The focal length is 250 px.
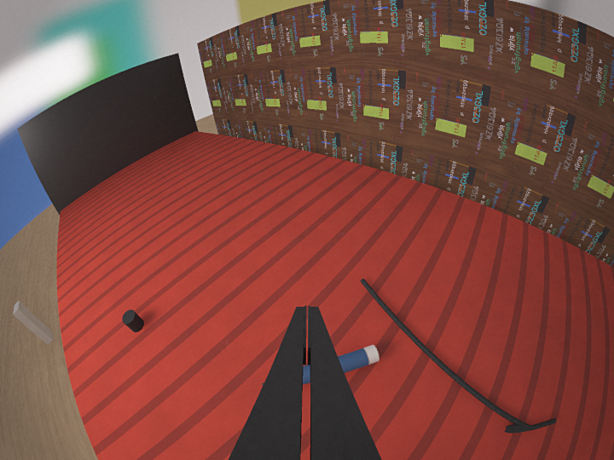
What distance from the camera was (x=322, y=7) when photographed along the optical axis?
0.45m

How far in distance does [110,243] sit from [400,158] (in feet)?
2.30

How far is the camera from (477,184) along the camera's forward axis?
0.48 meters

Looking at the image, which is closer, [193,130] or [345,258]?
[345,258]

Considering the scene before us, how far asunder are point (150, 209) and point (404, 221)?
0.53 m

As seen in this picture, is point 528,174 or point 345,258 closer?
point 345,258

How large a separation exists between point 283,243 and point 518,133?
499mm

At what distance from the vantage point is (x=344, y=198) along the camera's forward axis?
442 millimetres

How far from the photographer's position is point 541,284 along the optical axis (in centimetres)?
24.1

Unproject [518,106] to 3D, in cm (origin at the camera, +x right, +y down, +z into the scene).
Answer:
(40.3, -23.6, 31.9)

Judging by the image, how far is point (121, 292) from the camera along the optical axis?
0.32m

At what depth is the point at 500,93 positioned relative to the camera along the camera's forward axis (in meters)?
0.33

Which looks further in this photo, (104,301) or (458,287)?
(104,301)

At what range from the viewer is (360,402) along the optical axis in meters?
0.19

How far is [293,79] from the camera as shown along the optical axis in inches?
25.46

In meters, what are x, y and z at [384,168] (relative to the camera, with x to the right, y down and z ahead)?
(0.204, -0.163, 0.634)

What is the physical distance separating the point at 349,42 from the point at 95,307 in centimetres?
74.4
